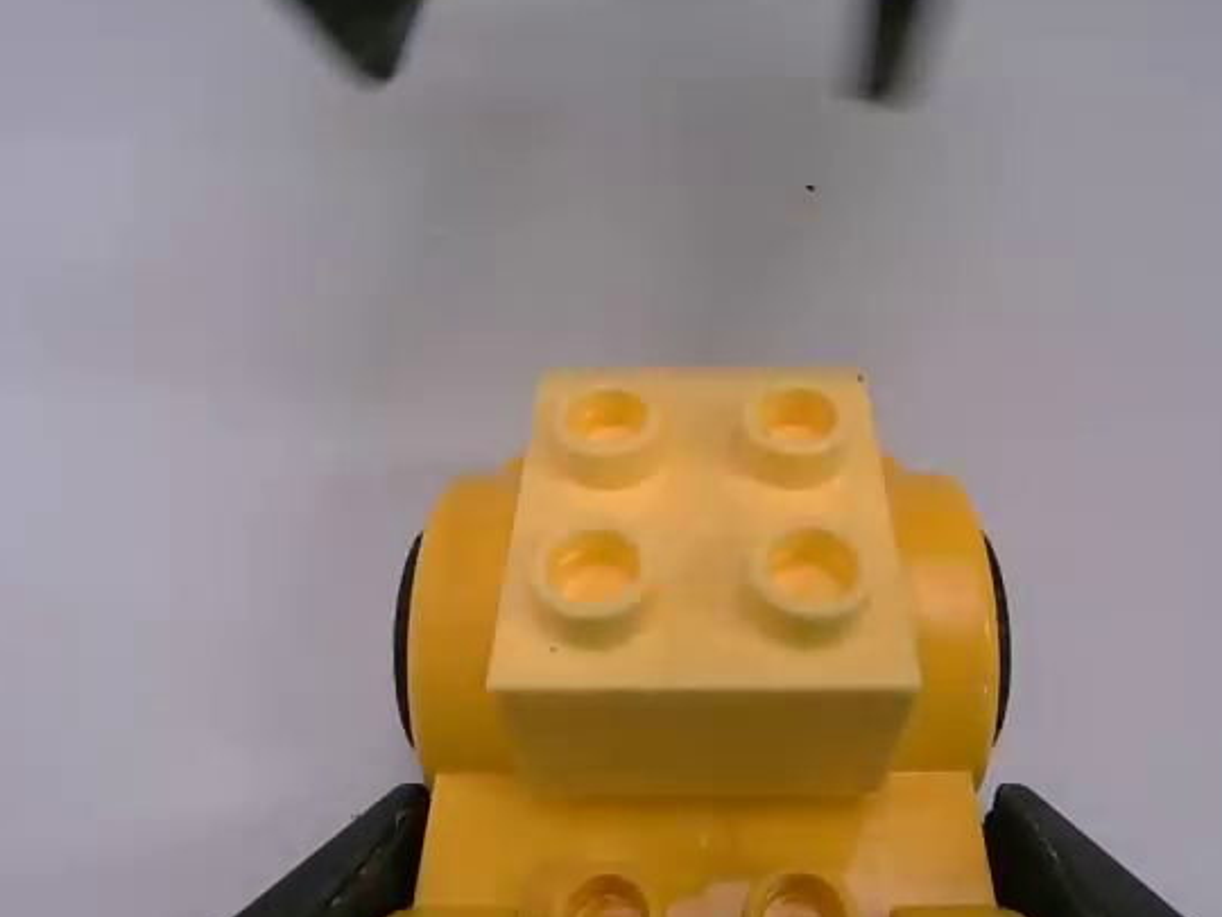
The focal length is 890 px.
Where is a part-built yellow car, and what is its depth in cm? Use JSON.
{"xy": [700, 838], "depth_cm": 7.9}
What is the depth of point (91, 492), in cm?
13.5
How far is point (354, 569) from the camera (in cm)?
13.0
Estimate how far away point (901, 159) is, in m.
0.176
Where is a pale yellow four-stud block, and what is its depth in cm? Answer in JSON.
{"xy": [700, 727], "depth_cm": 6.9}
